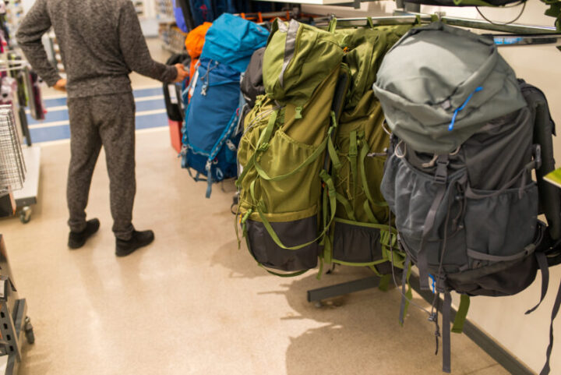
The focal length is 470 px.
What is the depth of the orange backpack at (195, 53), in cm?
303.1
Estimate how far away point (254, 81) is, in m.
2.150
